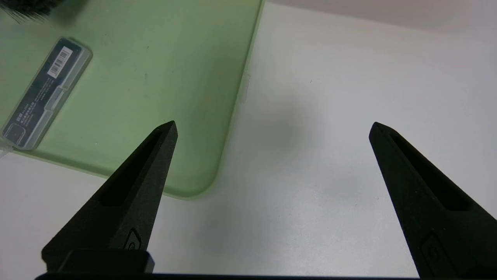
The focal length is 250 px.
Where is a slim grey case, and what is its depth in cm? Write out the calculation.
Position in the image: (44, 95)
Edge pixels: (14, 146), (78, 42)
Apparent span = sqrt((78 - 14)^2 + (146 - 42)^2) = 122 px
Physical span: about 12.7 cm
Distance = focal length * physical span / apparent span = 250 * 12.7 / 122 = 26.0 cm
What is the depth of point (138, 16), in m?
0.284
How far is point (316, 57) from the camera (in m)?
0.265
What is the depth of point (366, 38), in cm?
26.4
